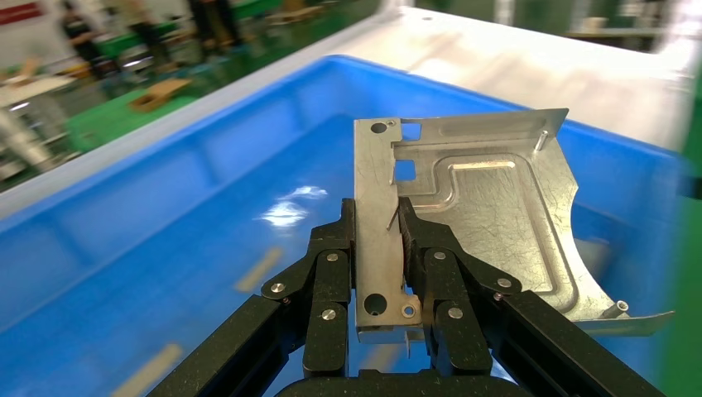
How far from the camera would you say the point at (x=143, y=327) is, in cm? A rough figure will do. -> 27
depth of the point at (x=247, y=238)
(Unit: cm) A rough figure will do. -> 33
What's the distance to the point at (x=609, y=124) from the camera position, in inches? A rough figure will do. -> 17
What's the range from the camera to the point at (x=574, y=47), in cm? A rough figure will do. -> 58
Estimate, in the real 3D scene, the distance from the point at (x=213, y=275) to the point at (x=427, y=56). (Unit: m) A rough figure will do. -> 0.51
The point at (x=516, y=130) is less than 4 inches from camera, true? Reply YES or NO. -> NO
